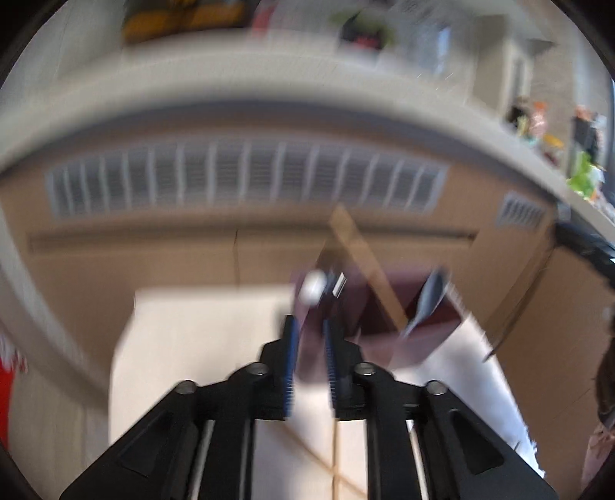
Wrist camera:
1. Next, the distance between the spot at x=241, y=222 and the spot at x=353, y=192. I need it in mm.
approx. 140 millimeters
2. If I'm looking through this camera, how far away is the spot at x=241, y=222? I need it in mm.
approx. 273 millimeters
3. Straight-line distance, the spot at x=130, y=190 to the spot at x=142, y=139? I need it in mm.
approx. 64 millimeters
4. camera to the spot at x=389, y=350 longer than camera to the spot at x=353, y=192? (yes/no)
no
5. Quick one: the spot at x=418, y=407 or the spot at x=130, y=190, which is farther out from the camera?
the spot at x=130, y=190
6. What is the direct line distance between the spot at x=253, y=110 and the spot at x=389, y=350? I need it in mm.
approx. 265 millimeters
7. Is the spot at x=142, y=139 at less than 100 millimeters from the camera? (yes/no)
no
